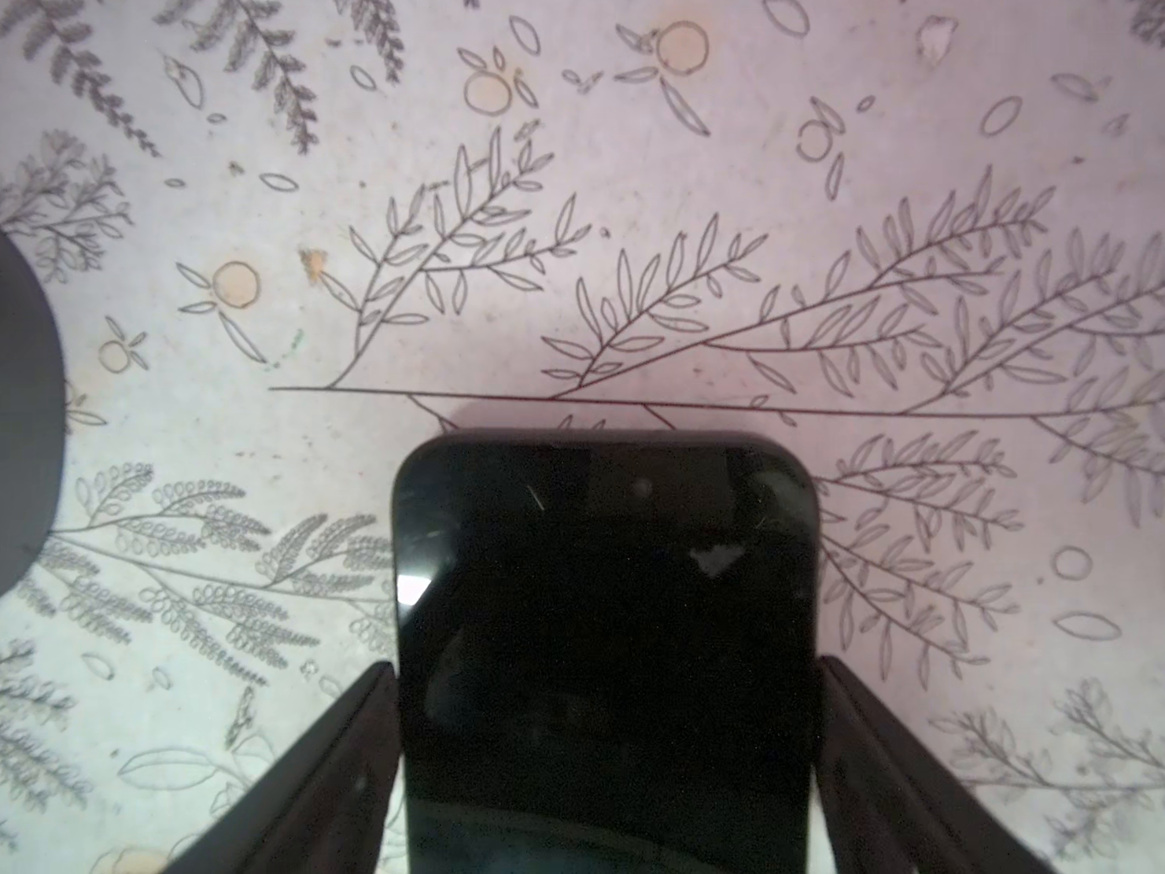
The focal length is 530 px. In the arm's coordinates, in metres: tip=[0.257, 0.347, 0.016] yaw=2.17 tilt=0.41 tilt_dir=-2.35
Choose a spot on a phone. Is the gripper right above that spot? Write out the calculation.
Phone: at (606, 574)
Spot straight below the gripper: (599, 692)
Offset right in the picture ≈ 0.002 m
Offset up in the picture ≈ 0.023 m
Picture right, in the arm's axes = (cos(yaw), sin(yaw)) = (cos(2.17), sin(2.17)) = (-0.564, 0.826)
Picture up, in the arm's axes = (-sin(yaw), cos(yaw)) = (-0.826, -0.564)
Move = offset right · picture right + offset up · picture up = 0.002 · (-0.564, 0.826) + 0.023 · (-0.826, -0.564) = (-0.020, -0.011) m
Target = tip + move = (0.257, 0.347) + (-0.020, -0.011) = (0.237, 0.336) m
Distance to move = √((-0.020)² + (-0.011)²) = 0.023 m
Lined up (within 0.02 m)? 0.023 ≥ 0.02, so no
